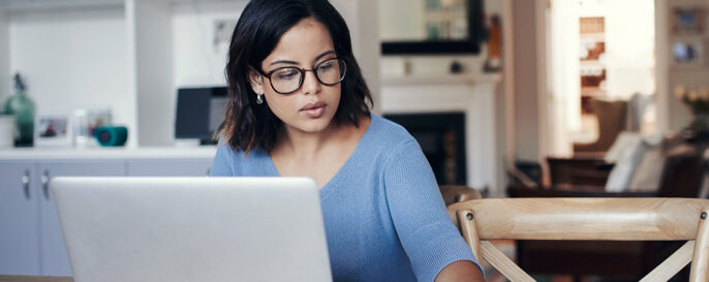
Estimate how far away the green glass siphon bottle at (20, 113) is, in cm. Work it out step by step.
Endpoints: (19, 72), (19, 147)
Real size ≈ 31.7 cm
Size in the image = 147 - 72 = 75 px
Focal length ≈ 670 px
Depth = focal length · real size / size in the image = 670 · 31.7 / 75 = 283.2 cm
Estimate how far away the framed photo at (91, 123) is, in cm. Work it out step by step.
Endpoints: (73, 124), (111, 124)
Real size ≈ 15.8 cm
Size in the image = 111 - 73 = 38 px
Depth = focal length · real size / size in the image = 670 · 15.8 / 38 = 278.6 cm
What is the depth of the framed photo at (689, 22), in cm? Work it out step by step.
Endpoints: (671, 20), (706, 20)
Real size ≈ 34.7 cm
Size in the image = 706 - 671 = 35 px
Depth = focal length · real size / size in the image = 670 · 34.7 / 35 = 664.3 cm
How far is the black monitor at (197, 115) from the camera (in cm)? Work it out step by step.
Endpoints: (202, 87), (202, 143)
Real size ≈ 21.9 cm
Size in the image = 143 - 87 = 56 px
Depth = focal length · real size / size in the image = 670 · 21.9 / 56 = 262.0 cm
